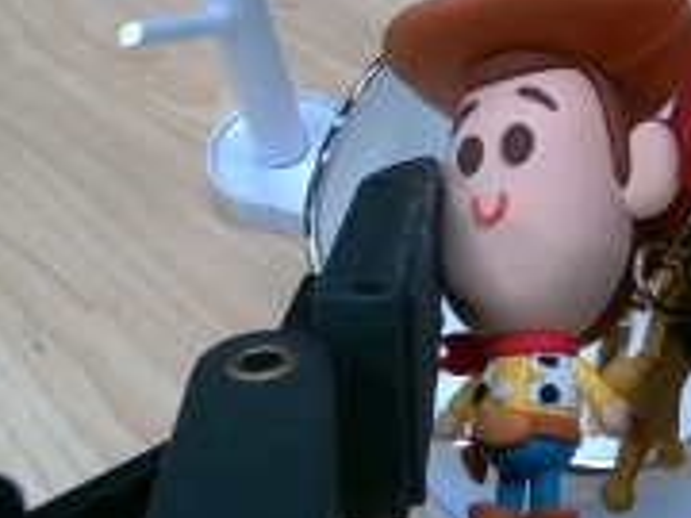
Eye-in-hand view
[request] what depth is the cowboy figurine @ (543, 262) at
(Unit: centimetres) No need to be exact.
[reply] The cowboy figurine @ (543, 262) sits about 9 centimetres away.
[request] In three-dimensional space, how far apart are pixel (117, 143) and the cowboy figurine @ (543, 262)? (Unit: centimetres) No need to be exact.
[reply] roughly 30 centimetres
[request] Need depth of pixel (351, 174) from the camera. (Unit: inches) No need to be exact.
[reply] About 9 inches from the camera.
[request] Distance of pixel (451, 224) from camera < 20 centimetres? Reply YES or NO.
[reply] YES
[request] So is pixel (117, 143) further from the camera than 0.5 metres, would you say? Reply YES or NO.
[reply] NO
